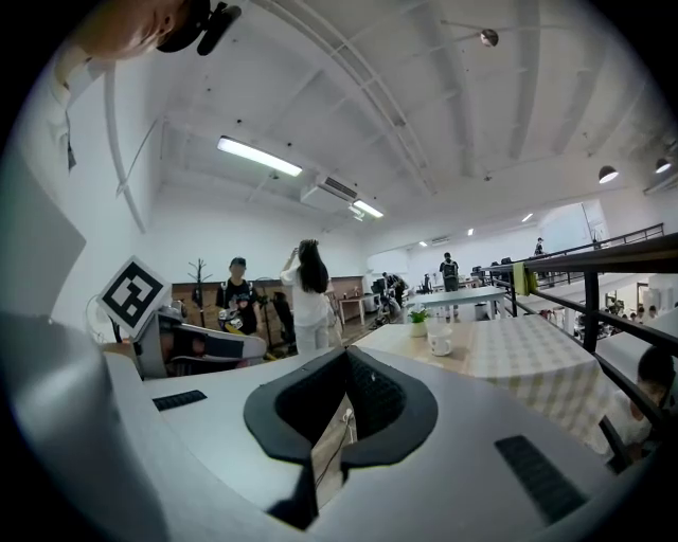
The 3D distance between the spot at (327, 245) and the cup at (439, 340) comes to 161.8 in.
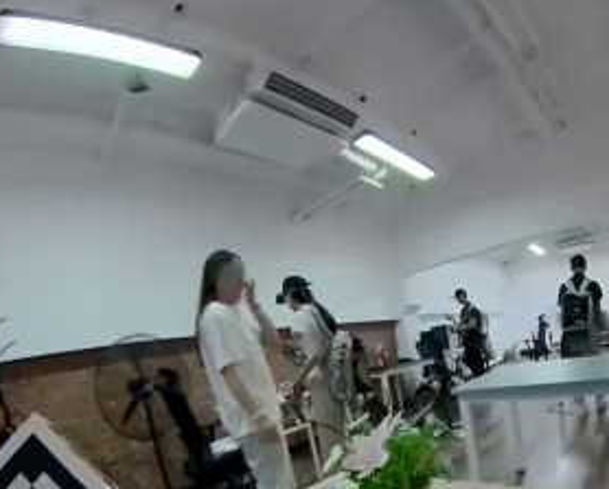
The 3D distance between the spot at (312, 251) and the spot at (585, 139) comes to 140.3 in.
